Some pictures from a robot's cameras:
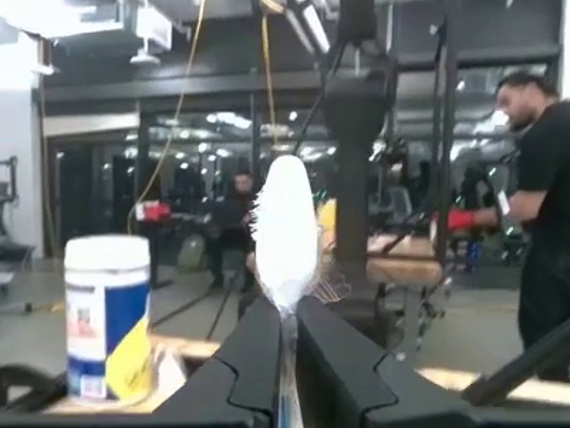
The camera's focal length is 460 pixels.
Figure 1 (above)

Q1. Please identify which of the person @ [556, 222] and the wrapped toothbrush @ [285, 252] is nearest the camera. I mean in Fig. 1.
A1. The wrapped toothbrush

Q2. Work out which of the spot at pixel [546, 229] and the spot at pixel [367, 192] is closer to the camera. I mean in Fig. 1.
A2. The spot at pixel [367, 192]

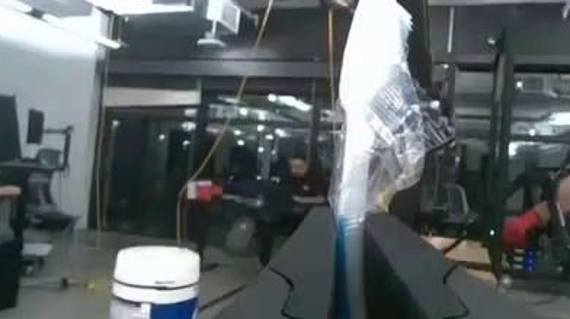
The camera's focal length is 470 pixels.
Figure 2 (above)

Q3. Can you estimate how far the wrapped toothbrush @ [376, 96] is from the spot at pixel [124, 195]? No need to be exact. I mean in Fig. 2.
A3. 5.5 metres

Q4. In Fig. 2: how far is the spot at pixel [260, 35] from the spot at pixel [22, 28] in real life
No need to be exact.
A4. 2.3 metres

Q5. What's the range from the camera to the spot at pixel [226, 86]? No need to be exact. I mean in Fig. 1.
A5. 5.0 metres

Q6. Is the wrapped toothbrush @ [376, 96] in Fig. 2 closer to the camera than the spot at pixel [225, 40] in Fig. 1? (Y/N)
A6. Y

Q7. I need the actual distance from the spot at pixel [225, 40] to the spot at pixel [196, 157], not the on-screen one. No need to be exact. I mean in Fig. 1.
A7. 1.3 metres

